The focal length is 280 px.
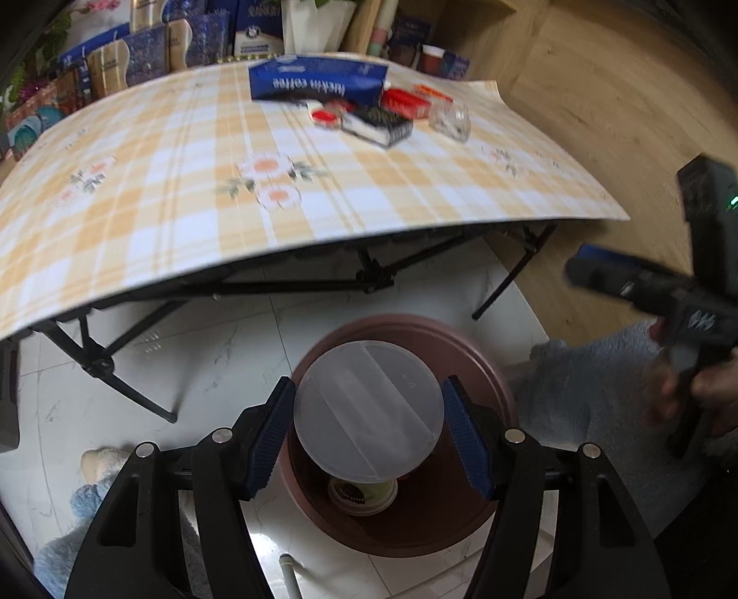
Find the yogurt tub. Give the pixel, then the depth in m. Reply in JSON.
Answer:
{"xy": [362, 494], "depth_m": 0.291}

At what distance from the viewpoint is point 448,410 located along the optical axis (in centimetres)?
10.7

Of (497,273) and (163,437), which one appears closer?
(163,437)

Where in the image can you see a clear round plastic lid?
[369, 412]

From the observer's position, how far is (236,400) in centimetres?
52.9

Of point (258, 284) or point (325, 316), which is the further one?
point (325, 316)

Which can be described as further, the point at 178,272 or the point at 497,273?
the point at 497,273

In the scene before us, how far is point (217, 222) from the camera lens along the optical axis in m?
0.135

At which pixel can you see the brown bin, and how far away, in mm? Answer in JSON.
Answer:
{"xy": [488, 368], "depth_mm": 306}

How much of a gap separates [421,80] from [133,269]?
25.33 inches

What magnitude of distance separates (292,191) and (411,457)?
0.156 metres

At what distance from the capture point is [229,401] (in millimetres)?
523

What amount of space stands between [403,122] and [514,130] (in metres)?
0.366

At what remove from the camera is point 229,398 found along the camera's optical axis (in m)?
0.527

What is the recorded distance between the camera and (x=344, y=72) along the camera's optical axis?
0.741ft

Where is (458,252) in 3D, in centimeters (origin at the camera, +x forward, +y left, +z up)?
(91.8, -31.0, 18.2)

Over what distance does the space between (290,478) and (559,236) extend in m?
0.892

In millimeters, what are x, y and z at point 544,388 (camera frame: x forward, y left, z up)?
(347, -263, -121)

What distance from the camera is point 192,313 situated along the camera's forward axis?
602 mm

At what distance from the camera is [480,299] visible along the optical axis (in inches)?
32.73
